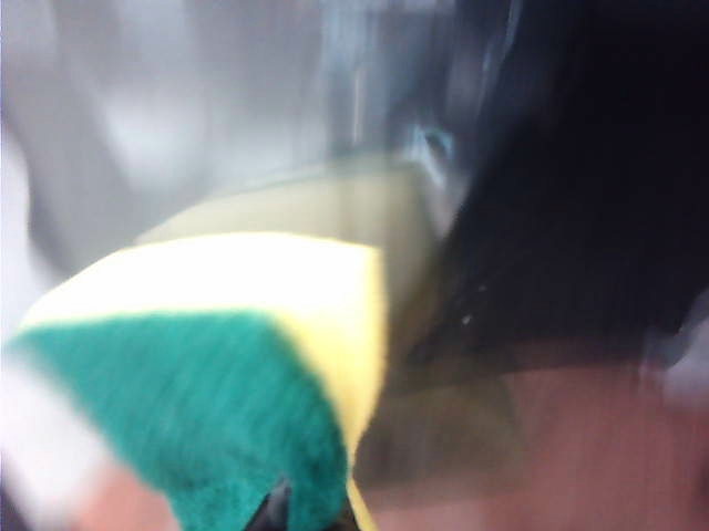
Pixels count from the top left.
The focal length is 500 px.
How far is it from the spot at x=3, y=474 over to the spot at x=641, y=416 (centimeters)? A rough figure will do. 71cm
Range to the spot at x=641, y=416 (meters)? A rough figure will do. 0.60m
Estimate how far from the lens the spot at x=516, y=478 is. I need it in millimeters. 539mm
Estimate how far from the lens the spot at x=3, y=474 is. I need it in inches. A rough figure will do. 21in
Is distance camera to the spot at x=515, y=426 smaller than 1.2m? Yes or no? yes
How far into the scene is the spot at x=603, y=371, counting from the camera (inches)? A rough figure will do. 26in
